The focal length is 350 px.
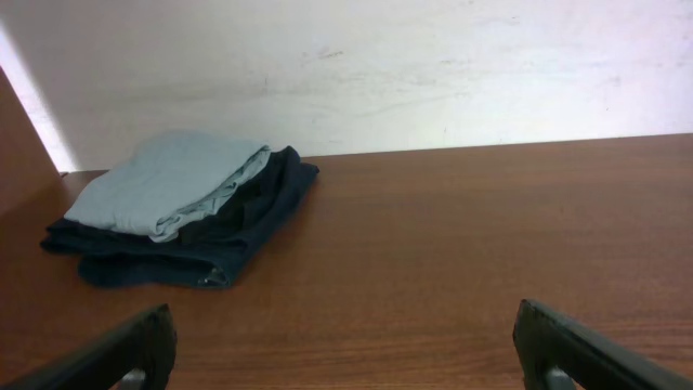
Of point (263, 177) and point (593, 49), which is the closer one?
point (263, 177)

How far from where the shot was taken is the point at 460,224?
1.377 feet

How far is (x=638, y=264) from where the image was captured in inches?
13.32

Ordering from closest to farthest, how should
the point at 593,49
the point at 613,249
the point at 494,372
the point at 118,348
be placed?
the point at 118,348 < the point at 494,372 < the point at 613,249 < the point at 593,49

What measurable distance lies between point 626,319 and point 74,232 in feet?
1.873

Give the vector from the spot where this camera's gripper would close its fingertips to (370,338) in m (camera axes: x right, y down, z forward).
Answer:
(0.020, 0.084, 0.196)

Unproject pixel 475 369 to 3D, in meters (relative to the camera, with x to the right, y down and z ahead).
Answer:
(0.095, 0.129, 0.260)

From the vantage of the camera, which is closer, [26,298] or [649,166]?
[26,298]

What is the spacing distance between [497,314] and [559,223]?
6.66 inches

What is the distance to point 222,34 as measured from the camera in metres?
0.538

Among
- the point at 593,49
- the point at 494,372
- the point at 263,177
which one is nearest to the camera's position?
the point at 494,372

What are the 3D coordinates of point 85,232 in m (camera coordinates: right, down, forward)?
(-0.306, 0.042, 0.404)

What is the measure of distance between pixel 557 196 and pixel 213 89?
0.540 meters

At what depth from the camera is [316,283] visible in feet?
1.156

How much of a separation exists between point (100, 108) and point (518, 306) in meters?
0.697

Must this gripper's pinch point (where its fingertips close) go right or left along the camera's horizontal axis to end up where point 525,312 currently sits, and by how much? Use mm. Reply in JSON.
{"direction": "right", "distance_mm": 47}

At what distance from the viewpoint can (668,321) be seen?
0.926ft

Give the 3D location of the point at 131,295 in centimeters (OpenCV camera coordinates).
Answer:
(-22.2, 10.1, 35.7)

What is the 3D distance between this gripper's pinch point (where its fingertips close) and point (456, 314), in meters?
0.241

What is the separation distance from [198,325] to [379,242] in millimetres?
202

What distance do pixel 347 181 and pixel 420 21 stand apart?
262mm

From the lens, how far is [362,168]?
0.575m

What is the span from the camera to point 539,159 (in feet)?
1.802

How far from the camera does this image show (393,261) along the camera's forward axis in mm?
373

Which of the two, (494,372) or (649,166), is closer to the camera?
(494,372)

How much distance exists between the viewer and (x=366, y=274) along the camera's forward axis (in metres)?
0.358

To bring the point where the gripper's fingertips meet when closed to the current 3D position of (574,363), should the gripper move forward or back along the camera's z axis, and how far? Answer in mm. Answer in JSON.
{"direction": "back", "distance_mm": 24}
